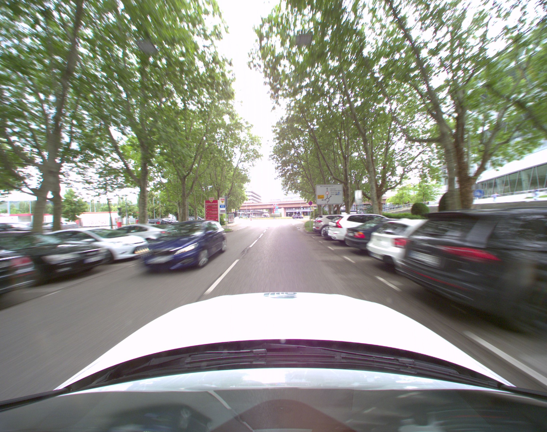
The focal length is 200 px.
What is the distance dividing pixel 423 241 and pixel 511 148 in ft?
88.5

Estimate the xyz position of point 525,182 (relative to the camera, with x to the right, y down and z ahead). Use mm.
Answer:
(83372, -10709, 68801)

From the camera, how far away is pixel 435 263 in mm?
3196

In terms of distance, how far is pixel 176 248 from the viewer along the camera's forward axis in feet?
20.3

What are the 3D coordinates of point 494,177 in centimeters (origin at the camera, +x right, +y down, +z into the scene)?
(6613, -1118, 6236)

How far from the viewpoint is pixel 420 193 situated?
55.6 metres

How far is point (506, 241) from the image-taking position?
270cm

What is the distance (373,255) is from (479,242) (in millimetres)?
3218

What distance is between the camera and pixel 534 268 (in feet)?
8.62

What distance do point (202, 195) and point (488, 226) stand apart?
48.8m

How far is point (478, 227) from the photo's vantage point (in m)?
2.86

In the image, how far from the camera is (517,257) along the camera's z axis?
2645 mm

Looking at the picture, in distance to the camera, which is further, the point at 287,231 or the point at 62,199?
the point at 62,199

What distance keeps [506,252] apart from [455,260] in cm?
53

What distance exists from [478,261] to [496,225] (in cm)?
59

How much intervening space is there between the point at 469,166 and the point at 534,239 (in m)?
20.9

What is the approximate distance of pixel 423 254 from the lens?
346cm

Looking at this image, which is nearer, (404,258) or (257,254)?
(404,258)

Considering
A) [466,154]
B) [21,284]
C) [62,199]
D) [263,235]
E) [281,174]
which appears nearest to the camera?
[21,284]

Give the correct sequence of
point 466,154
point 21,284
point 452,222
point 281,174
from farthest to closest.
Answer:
point 281,174
point 466,154
point 21,284
point 452,222

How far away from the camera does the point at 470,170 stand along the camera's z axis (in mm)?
18142

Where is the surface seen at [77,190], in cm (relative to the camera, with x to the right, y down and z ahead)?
(-2112, -254, 2163)

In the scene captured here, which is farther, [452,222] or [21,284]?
[21,284]
